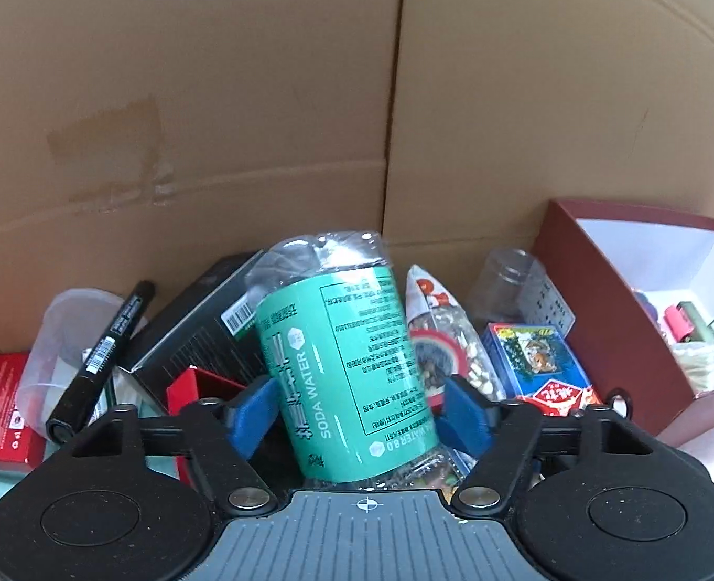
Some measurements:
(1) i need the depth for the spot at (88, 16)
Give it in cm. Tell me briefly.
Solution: 13.4 cm or so.
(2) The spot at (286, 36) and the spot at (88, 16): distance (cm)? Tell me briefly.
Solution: Estimated: 11.6 cm.
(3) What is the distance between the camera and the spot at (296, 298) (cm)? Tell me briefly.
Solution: Looks like 13.3 cm.
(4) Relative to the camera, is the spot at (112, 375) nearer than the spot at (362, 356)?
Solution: No
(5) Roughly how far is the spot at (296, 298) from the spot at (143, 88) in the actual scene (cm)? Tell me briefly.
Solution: Approximately 15.5 cm.
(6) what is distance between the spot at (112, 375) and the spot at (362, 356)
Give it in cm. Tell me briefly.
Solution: About 15.9 cm.
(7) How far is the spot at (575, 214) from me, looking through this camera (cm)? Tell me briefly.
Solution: 29.0 cm, roughly.
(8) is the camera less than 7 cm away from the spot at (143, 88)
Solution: No
